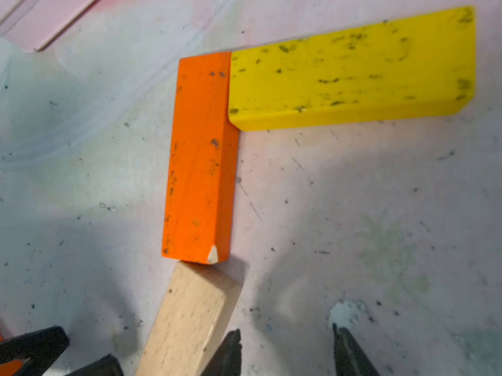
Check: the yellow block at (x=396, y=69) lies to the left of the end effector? No.
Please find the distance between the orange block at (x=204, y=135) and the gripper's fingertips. roughly 8.9 centimetres
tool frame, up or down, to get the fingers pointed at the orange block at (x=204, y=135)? Move up.
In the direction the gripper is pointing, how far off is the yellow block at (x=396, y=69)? It's 3.1 centimetres.
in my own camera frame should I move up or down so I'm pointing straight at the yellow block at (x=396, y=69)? Shift up.
